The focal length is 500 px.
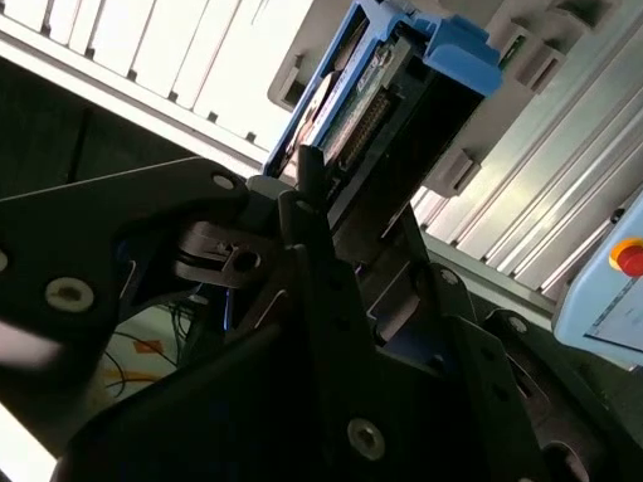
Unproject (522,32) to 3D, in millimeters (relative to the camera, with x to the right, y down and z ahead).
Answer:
(158, -164, 390)

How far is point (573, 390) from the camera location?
0.352ft

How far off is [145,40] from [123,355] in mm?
1303

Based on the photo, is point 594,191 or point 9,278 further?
point 594,191

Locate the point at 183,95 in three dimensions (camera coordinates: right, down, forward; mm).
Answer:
(-127, -133, 450)

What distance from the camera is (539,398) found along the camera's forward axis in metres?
0.110

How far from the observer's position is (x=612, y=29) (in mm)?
417

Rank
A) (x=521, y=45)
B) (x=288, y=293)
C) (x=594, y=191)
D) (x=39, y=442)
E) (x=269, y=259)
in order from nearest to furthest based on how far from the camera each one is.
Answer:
1. (x=39, y=442)
2. (x=288, y=293)
3. (x=269, y=259)
4. (x=521, y=45)
5. (x=594, y=191)

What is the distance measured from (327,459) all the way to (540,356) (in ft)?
0.228

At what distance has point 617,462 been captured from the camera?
93 millimetres

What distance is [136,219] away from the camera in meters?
0.090

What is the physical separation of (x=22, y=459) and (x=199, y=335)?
1.413 m

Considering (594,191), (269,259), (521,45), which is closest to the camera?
(269,259)

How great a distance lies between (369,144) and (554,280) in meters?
0.483

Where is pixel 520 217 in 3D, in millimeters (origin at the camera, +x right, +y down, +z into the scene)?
(202, -24, 510)

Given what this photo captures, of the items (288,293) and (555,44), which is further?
(555,44)

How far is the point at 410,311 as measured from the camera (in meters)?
0.125

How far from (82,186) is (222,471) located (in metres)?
0.058

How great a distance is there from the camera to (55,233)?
7.9cm

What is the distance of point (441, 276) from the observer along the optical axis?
127 mm

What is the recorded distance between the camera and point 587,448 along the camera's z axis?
100 millimetres

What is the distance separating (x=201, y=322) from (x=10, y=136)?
28.58 inches

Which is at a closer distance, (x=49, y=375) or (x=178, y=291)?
(x=49, y=375)
